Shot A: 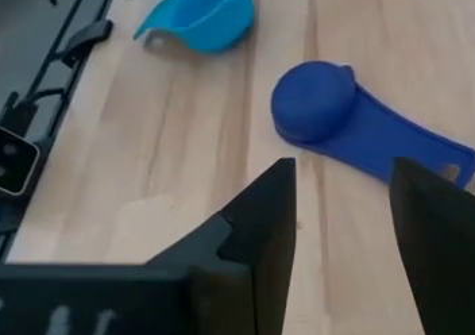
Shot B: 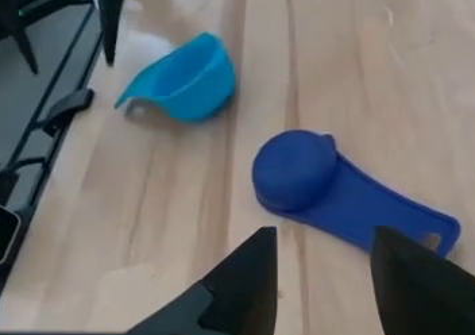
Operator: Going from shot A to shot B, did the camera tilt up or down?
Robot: up
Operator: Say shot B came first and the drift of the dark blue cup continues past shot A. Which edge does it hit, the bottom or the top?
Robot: the top
